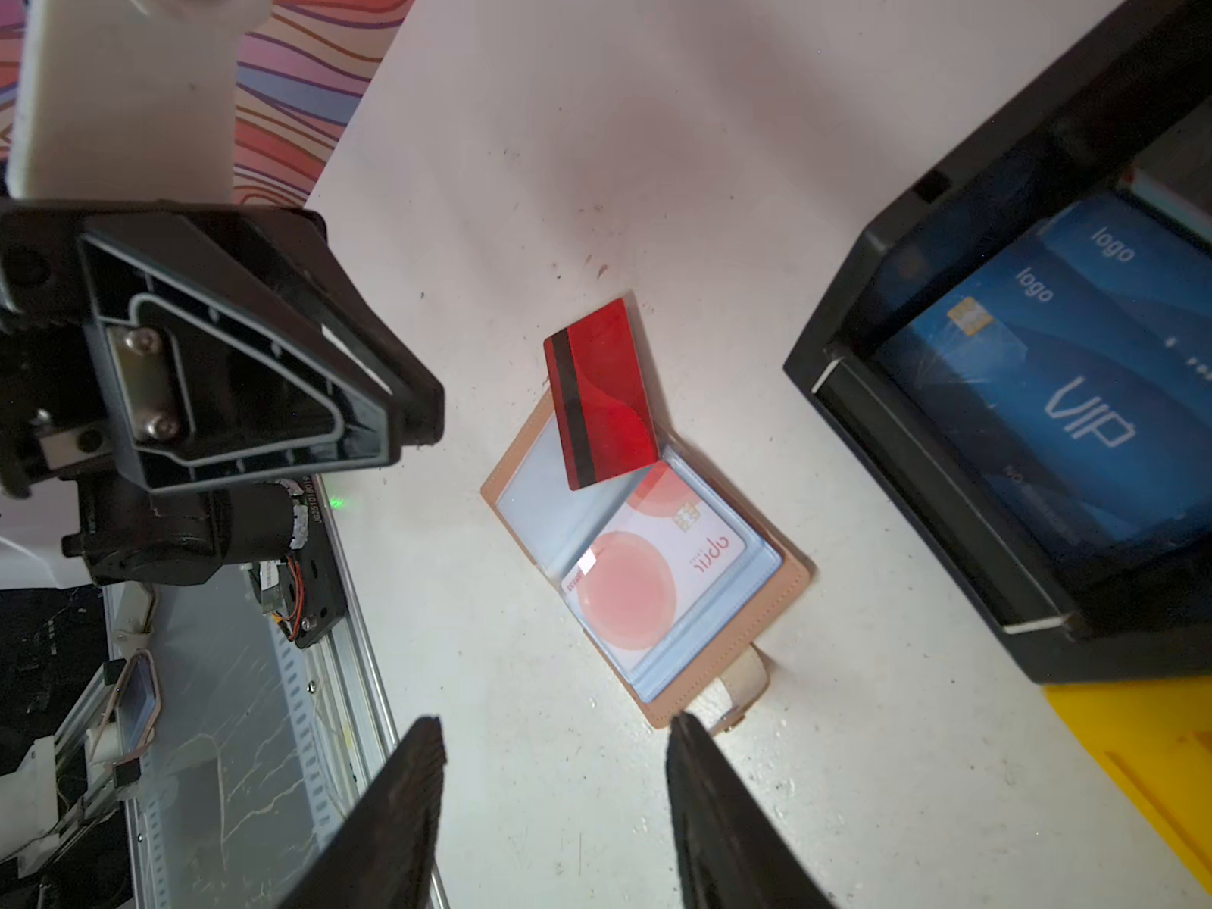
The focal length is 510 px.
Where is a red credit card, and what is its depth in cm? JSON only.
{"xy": [601, 402], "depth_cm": 27.0}
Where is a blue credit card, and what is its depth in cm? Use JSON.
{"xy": [1106, 367], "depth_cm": 15.3}
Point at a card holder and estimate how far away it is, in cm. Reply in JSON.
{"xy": [550, 516], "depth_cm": 28.3}
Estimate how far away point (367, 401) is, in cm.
11.1
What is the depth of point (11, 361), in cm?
12.4
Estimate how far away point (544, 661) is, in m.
0.29
